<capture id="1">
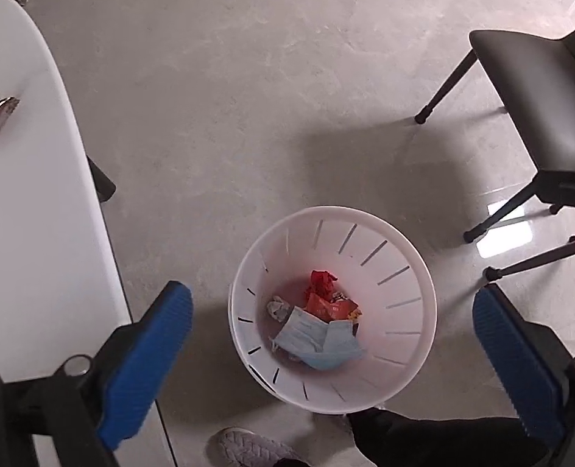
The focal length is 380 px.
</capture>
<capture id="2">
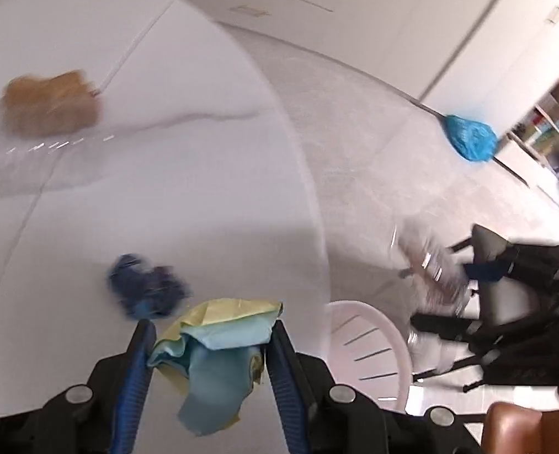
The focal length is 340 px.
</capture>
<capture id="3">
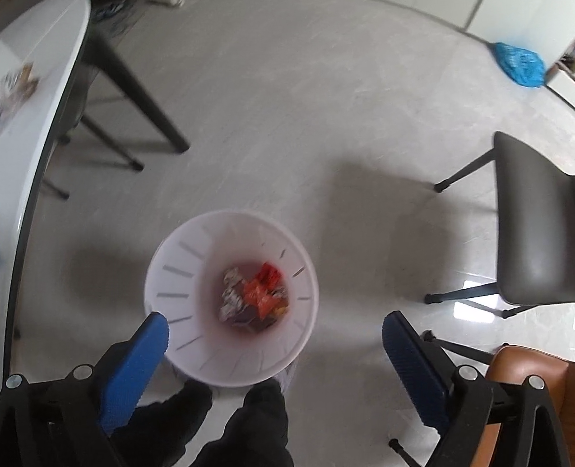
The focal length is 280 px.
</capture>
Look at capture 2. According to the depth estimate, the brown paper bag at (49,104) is 0.208 m from the camera.
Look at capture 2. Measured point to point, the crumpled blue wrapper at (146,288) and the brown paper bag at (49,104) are 0.165 m apart.
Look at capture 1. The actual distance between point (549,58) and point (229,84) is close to 0.968 m.
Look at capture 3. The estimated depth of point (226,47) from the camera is 1.136 m.
